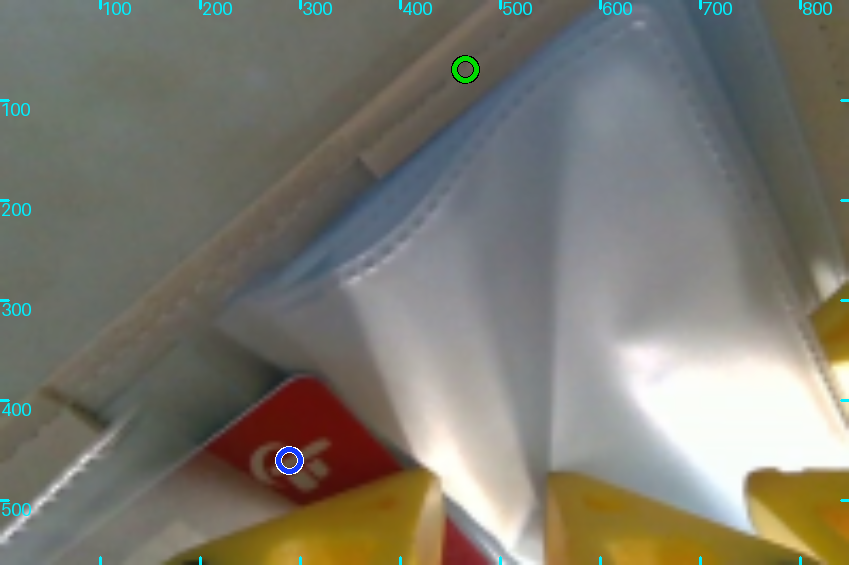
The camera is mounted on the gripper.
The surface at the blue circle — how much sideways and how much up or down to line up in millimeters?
26 to the left / 15 up
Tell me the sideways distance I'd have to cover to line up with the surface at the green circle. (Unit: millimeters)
3 to the left
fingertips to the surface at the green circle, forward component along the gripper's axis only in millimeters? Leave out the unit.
6
